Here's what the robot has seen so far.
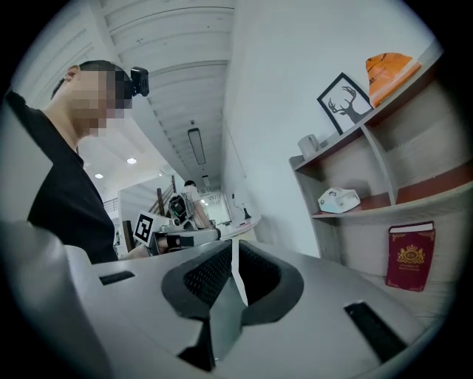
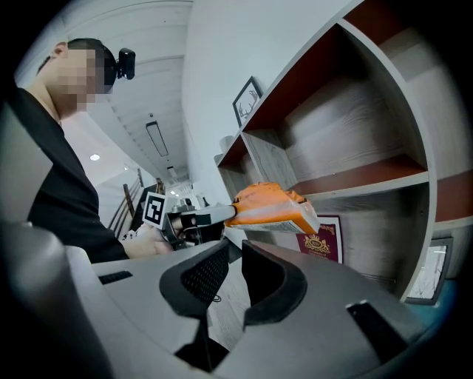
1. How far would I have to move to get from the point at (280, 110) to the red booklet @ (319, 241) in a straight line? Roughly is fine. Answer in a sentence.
The red booklet @ (319, 241) lies at a distance from the point at (280, 110) of about 0.4 m.
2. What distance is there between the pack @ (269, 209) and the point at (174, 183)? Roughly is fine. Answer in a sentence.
The point at (174, 183) lies at a distance from the pack @ (269, 209) of about 5.5 m.
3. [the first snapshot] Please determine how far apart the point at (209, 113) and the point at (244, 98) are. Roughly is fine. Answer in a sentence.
A string stretched from the point at (209, 113) to the point at (244, 98) would measure 1.1 m.
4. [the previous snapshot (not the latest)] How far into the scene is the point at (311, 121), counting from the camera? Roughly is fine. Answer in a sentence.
Judging by eye, the point at (311, 121) is 0.4 m from the camera.
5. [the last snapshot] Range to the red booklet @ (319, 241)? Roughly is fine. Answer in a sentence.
The camera's distance to the red booklet @ (319, 241) comes out to 0.3 m.
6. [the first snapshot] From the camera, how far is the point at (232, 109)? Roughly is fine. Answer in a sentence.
The image puts the point at (232, 109) at a depth of 1.3 m.
